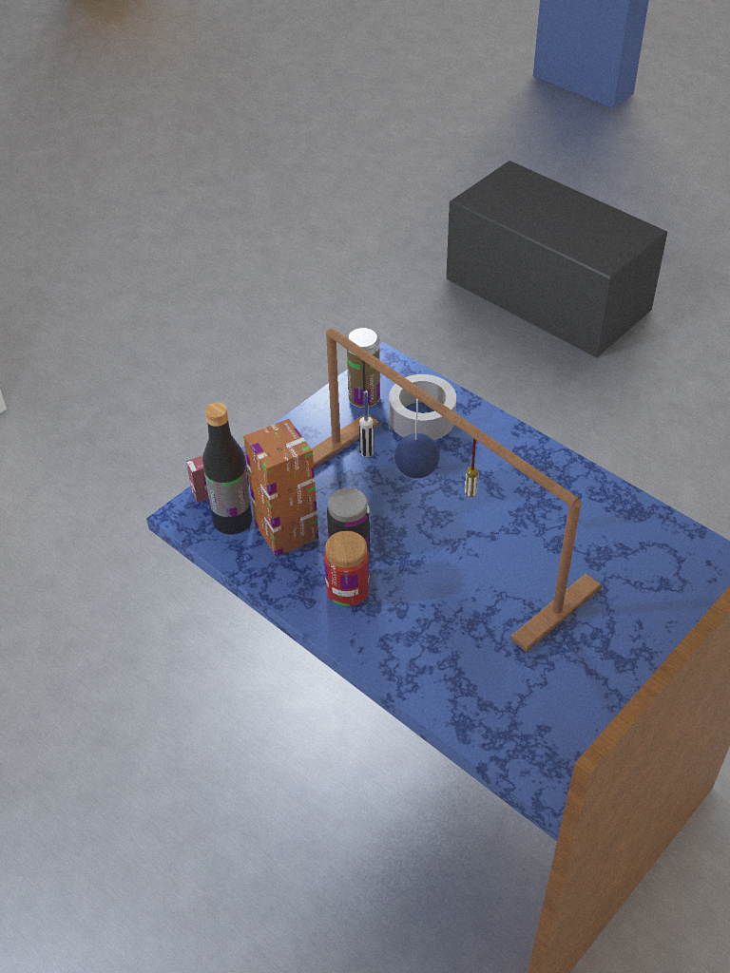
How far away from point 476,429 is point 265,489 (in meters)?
0.310

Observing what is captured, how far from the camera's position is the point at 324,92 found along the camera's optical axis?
391.2cm

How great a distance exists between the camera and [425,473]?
172.1 cm

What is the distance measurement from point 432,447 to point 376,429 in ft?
0.774

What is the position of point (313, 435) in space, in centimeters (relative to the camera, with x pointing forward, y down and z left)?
(192.7, -8.3, 8.4)

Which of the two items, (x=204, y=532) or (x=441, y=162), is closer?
(x=204, y=532)

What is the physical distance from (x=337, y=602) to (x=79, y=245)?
6.662ft

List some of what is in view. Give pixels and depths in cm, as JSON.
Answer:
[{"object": "bottle", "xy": [225, 474], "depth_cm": 169.0}, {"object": "box", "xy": [282, 486], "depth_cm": 165.8}]

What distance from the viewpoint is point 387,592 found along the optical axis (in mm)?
1708

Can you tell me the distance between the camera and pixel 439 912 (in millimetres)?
2039

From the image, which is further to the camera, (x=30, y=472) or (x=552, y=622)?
(x=30, y=472)

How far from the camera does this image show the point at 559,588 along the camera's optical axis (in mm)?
1622

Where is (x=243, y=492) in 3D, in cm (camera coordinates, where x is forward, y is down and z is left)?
(173.8, 0.9, 17.8)

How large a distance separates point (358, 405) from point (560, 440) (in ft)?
3.176

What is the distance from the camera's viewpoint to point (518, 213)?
2994 mm

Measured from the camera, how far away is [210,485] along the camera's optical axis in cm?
171.7

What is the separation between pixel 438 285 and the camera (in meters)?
3.210

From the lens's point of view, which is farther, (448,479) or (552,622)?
(448,479)
